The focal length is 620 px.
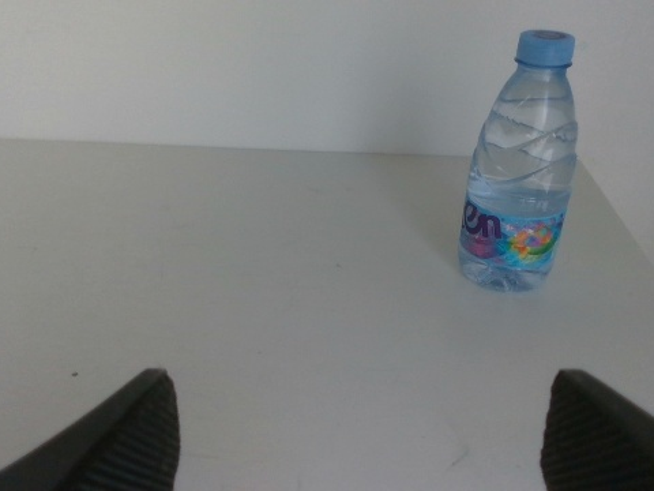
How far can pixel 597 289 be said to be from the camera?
0.44 meters

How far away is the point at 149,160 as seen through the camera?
0.62m

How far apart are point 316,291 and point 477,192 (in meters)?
0.13

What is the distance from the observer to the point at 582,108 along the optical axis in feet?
1.92

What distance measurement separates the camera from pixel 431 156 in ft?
2.10

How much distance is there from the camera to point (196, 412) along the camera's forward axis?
13.19 inches

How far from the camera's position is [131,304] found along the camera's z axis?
16.33 inches

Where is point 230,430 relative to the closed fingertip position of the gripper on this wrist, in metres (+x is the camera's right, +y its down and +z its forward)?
(-0.058, 0.066, 0.207)

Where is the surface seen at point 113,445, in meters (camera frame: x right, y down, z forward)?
(-0.030, 0.028, 0.088)

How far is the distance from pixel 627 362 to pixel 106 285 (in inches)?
13.56

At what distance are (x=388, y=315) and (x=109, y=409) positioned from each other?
32.4 cm

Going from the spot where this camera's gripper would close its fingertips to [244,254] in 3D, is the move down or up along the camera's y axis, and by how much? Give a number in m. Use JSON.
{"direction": "up", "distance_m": 0.025}

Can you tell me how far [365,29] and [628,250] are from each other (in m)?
0.30

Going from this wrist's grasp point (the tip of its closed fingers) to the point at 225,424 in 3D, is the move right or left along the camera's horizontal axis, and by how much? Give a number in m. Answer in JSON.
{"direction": "left", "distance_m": 0.061}

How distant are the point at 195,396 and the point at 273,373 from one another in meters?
0.05

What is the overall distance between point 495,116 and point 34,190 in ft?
1.33

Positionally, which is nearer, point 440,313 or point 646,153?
point 440,313

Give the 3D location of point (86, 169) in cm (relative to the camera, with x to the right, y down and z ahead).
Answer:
(-23.0, -7.2, 59.5)

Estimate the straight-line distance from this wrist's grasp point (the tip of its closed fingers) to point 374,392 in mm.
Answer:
238

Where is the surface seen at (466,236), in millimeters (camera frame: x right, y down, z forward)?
(98, -6, 430)

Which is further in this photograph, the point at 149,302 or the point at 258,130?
the point at 258,130

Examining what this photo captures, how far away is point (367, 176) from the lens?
597 mm

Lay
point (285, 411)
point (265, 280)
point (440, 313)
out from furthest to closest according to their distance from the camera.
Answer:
1. point (265, 280)
2. point (440, 313)
3. point (285, 411)

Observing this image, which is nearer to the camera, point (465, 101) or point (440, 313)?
point (440, 313)

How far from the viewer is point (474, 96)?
0.60 m

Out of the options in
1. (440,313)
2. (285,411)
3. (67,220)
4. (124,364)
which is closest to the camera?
(285,411)

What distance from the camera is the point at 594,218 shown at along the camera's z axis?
534mm
